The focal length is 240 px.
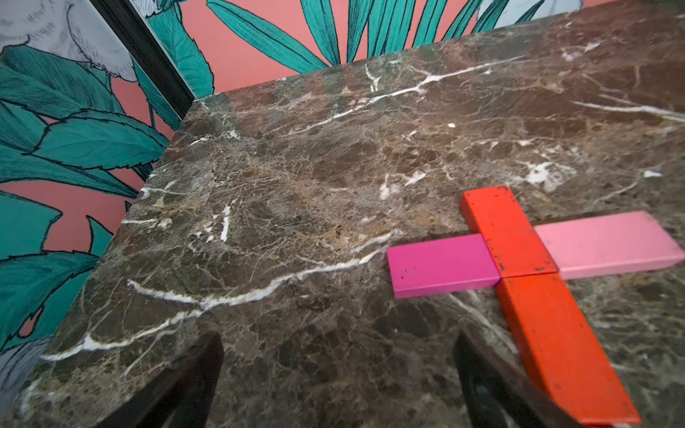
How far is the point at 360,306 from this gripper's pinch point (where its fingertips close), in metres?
0.07

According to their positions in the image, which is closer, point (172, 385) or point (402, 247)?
point (172, 385)

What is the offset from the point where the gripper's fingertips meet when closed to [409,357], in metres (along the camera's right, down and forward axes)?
(0.042, 0.030, 0.042)

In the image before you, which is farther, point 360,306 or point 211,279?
point 211,279

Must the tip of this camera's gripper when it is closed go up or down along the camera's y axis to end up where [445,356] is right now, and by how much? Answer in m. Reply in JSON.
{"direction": "down", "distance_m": 0.028}

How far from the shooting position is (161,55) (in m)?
0.37

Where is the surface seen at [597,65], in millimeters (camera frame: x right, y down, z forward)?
(261, -133, 238)

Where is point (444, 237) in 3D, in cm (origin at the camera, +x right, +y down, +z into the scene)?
(7.9, 2.0, 17.4)

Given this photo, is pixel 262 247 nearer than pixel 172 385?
No

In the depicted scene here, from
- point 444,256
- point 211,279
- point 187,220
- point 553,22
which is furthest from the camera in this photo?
point 553,22

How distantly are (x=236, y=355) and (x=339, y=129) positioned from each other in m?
0.22

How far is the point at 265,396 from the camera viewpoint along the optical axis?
14.0 centimetres

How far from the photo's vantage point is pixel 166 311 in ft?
0.61

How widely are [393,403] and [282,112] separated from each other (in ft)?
1.00

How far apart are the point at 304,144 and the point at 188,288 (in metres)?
0.17

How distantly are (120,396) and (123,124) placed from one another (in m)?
0.32

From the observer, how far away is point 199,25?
1.137 ft

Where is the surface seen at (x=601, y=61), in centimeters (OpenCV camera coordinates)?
(26.8, -13.7, 24.0)

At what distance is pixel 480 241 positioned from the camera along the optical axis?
0.15 m

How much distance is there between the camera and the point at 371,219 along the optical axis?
19.3 cm

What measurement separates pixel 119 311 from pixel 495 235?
11.38 inches

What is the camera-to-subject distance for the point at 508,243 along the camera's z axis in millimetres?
150

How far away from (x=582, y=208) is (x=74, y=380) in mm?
374

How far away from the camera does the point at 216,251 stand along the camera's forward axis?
0.21 m

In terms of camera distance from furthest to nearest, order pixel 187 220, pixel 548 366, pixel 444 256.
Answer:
pixel 187 220, pixel 444 256, pixel 548 366

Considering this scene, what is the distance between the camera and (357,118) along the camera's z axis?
274 mm

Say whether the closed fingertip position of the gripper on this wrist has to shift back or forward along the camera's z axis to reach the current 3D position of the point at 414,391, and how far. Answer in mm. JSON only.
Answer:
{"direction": "forward", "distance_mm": 32}
